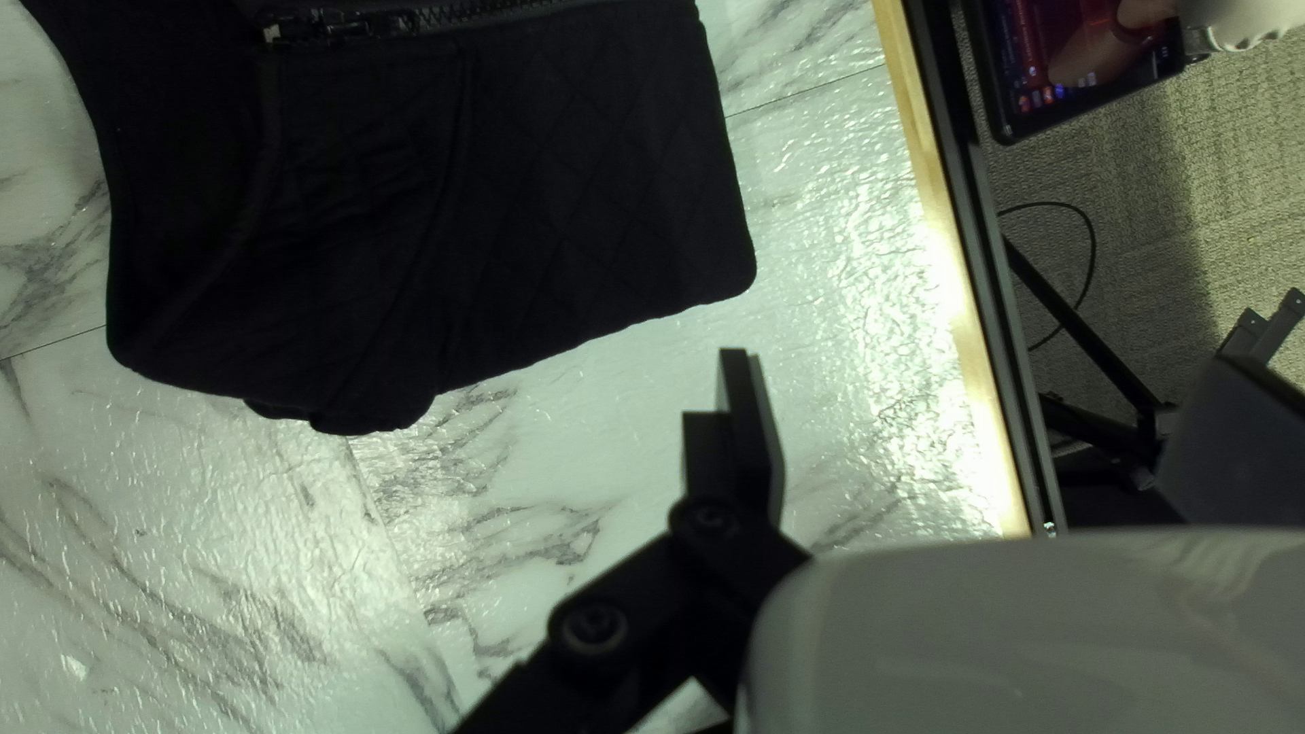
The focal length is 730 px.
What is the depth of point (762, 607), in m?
0.081
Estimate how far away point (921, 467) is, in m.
0.397
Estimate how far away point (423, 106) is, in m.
0.320
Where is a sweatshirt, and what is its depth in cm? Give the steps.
Location: (572, 177)
Edges: (111, 217), (745, 217)
Size in the image = 745 - 111 = 634 px
True size ≈ 27.8 cm
Distance from the camera = focal length × true size / size in the image = 730 × 27.8 / 634 = 32.0 cm
